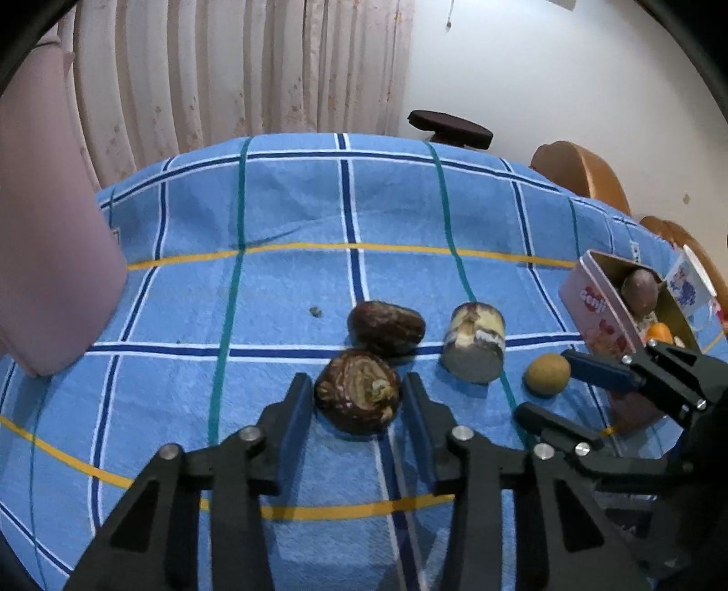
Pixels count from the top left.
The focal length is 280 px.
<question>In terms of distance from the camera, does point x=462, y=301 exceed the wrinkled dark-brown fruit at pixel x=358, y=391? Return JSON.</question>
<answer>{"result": true}</answer>
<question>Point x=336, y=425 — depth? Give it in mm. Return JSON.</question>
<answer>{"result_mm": 114}</answer>
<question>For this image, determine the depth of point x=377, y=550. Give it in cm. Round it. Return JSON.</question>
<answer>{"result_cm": 8}</answer>
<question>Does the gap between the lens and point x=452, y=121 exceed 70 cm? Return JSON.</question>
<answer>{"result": true}</answer>
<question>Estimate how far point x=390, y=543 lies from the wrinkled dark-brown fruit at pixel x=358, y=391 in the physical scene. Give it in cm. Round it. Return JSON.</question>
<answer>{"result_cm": 7}</answer>
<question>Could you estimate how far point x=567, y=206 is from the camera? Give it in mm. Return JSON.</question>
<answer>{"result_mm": 206}</answer>
